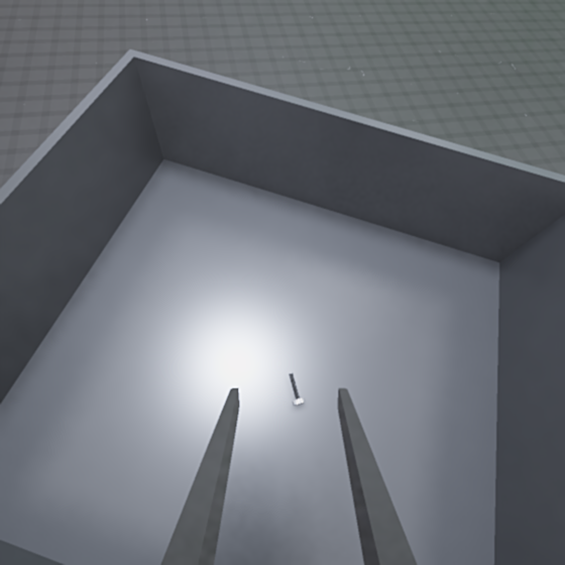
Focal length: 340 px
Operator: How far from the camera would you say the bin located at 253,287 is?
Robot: 226 mm.
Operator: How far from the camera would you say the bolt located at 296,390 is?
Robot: 194 mm.
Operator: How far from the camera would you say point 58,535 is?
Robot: 160 mm.
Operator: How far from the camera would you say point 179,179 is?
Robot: 261 mm.
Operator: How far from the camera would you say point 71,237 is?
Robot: 195 mm.
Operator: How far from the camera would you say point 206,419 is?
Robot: 188 mm.
